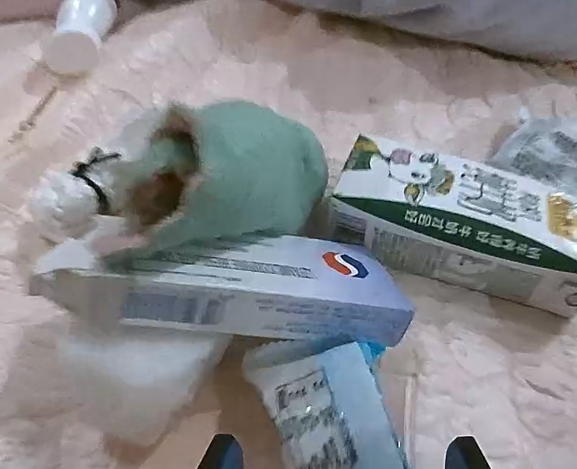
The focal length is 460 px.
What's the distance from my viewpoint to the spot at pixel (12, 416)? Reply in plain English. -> 5.4 inches.
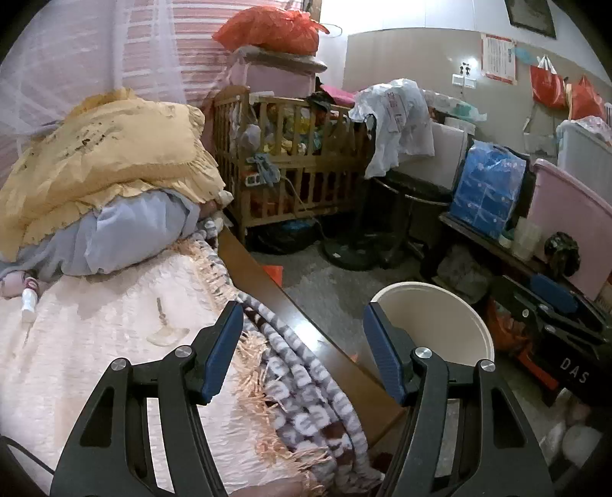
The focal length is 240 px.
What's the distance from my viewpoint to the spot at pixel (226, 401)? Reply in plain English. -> 8.4 inches.
